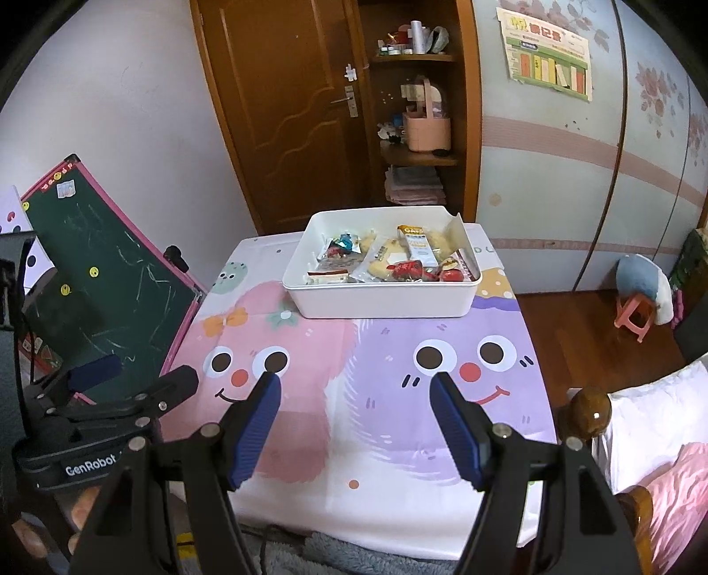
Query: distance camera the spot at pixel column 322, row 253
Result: 23.1 inches
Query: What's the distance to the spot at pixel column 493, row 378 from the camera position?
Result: 13.6 inches
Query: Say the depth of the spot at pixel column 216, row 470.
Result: 2.4 inches
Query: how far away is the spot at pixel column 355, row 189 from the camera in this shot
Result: 61.9 inches
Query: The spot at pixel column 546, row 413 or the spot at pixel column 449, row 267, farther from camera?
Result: The spot at pixel column 449, row 267
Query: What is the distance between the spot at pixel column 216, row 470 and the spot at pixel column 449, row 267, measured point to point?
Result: 16.6 inches
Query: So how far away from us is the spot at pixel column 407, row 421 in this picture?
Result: 13.0 inches
